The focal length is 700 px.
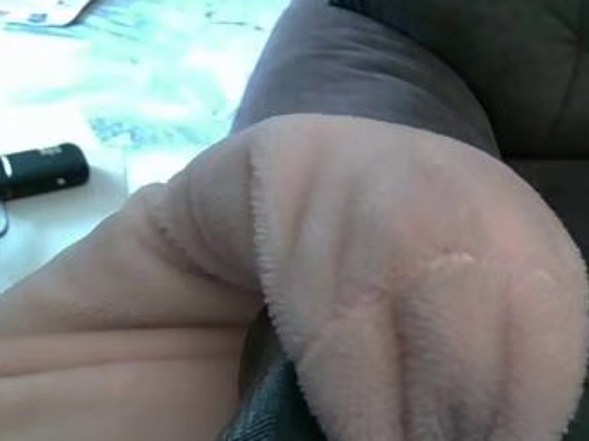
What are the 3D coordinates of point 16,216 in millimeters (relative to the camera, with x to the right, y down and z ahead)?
(-327, -4, 852)

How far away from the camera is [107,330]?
11.6 cm

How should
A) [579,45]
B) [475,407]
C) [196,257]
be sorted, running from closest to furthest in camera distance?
[475,407] < [196,257] < [579,45]

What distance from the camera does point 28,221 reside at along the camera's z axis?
0.847 m

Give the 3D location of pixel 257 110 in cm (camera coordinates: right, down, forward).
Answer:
(-3.0, -9.5, 61.1)

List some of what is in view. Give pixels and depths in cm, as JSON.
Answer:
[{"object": "pillow", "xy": [401, 291], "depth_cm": 6.0}]

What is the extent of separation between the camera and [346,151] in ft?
0.263

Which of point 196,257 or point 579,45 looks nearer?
point 196,257

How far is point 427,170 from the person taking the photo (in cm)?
7.2

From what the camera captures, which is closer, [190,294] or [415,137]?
[415,137]

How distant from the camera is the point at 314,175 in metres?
0.078

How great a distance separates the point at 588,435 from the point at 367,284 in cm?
2.4

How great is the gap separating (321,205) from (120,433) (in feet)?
0.187

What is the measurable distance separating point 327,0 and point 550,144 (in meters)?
0.316

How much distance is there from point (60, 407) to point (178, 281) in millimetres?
28

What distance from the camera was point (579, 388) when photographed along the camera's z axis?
58mm

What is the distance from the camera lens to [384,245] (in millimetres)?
62

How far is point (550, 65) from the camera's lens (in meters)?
0.789
